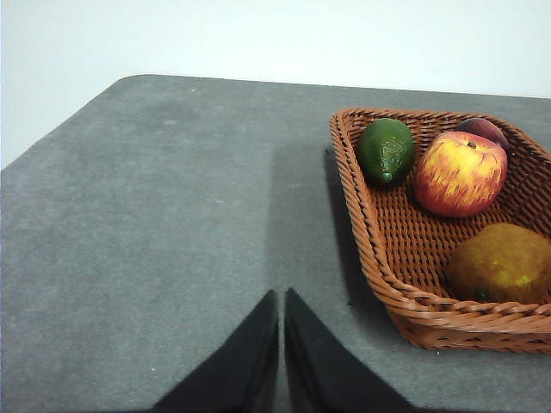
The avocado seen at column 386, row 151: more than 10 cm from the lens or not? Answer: yep
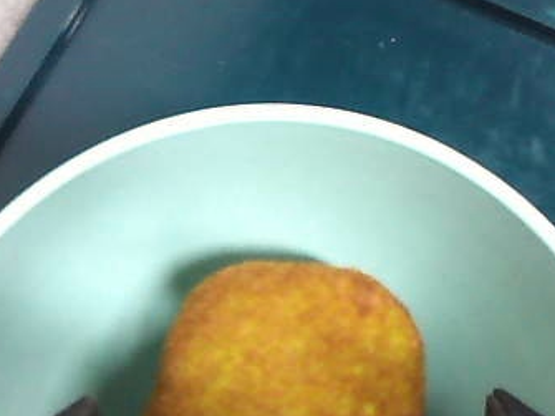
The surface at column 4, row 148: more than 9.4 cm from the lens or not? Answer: yep
